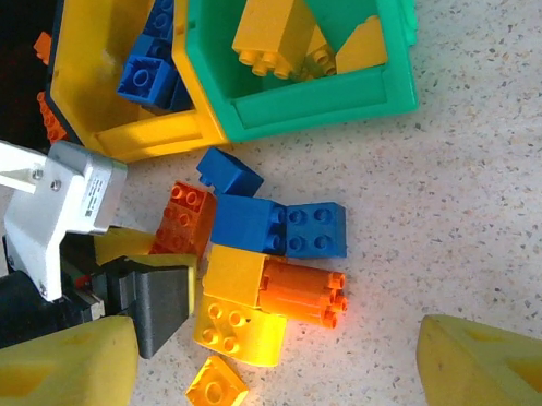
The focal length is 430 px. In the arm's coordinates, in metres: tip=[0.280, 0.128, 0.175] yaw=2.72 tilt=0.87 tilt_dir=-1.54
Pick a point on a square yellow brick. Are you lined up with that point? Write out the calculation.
Square yellow brick: at (216, 393)
Going straight down, the gripper lands at: (417, 318)
Gap right in the picture ≈ -0.125 m
Gap up in the picture ≈ -0.044 m
Picture right, in the arm's axes = (cos(yaw), sin(yaw)) = (cos(2.72), sin(2.72)) = (-0.912, 0.409)
Picture up, in the arm's axes = (-sin(yaw), cos(yaw)) = (-0.409, -0.912)
Move = gap right × picture right + gap up × picture up = -0.125 × (-0.912, 0.409) + (-0.044) × (-0.409, -0.912) = (0.132, -0.011) m
Target = tip + move = (0.280, 0.128) + (0.132, -0.011) = (0.412, 0.117) m
Distance to move = √(0.132² + (-0.011)²) = 0.132 m
Lined up (within 0.02 m)? 0.132 ≥ 0.02, so no
